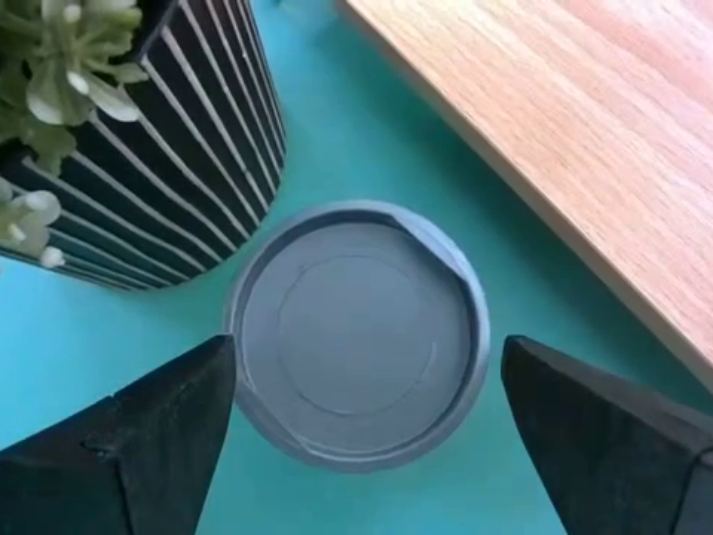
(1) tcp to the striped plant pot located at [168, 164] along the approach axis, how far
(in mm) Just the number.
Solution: 33
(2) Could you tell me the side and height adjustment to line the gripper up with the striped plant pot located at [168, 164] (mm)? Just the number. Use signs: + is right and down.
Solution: [-52, -39]
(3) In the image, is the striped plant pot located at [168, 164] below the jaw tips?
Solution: no
